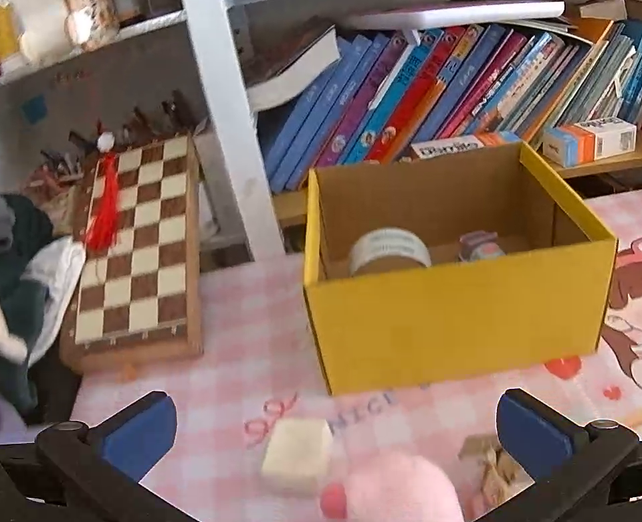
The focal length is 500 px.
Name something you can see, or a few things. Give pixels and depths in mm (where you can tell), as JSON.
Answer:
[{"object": "yellow cardboard box", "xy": [461, 311], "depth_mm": 358}, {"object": "chessboard", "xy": [140, 254], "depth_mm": 501}, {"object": "white eraser block", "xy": [295, 456], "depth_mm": 332}, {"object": "pink plush", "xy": [398, 488], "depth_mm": 247}, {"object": "small purple-grey gadget", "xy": [481, 245]}]

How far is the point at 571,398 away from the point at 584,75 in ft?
1.607

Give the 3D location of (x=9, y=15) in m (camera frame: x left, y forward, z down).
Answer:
(0.378, 0.463, -0.297)

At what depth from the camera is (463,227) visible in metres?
0.558

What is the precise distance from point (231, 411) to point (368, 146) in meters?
0.390

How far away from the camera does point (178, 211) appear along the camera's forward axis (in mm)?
525

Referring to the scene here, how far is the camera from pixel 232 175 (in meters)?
0.556

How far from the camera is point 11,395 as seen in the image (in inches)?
15.47

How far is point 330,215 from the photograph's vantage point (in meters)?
0.551

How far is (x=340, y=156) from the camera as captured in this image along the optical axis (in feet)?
2.129

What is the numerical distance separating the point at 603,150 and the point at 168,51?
68.5 centimetres

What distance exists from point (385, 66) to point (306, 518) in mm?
517

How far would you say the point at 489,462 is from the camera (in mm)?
291

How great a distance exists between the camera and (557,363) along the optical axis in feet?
1.281

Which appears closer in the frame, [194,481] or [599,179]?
[194,481]

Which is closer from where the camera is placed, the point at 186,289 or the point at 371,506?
the point at 371,506

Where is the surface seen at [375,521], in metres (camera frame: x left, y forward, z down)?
(-0.028, 0.237, 0.137)

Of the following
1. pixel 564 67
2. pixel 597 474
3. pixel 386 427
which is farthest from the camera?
pixel 564 67
